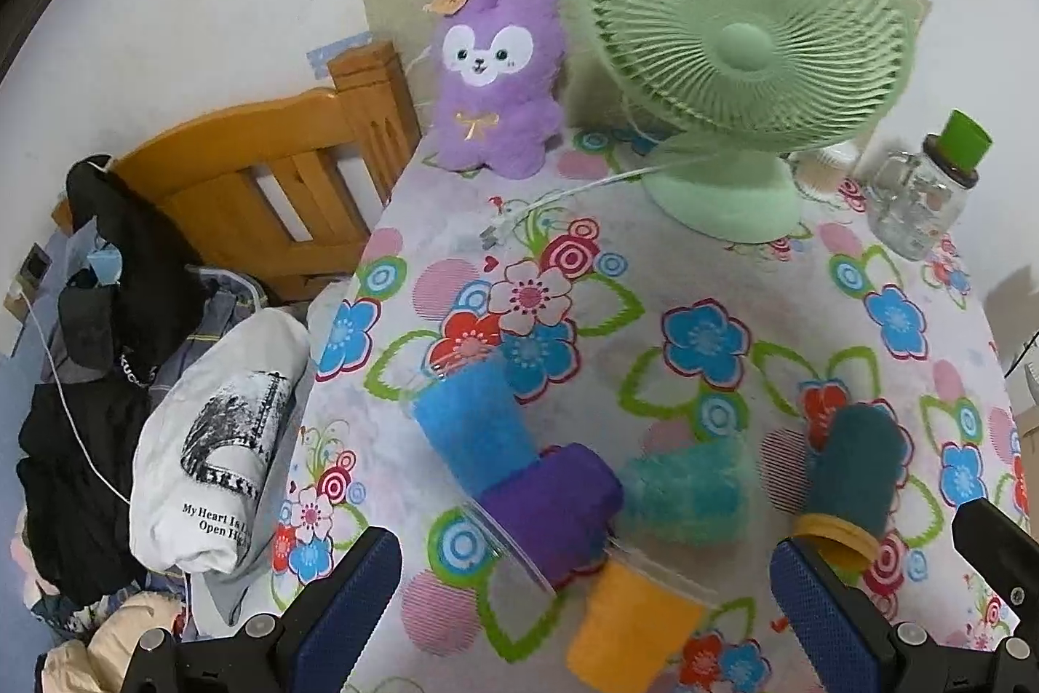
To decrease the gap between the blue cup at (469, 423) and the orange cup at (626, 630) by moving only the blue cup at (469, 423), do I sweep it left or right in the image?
right
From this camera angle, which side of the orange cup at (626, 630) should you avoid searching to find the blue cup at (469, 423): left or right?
right
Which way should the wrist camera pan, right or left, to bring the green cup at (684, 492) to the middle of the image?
right
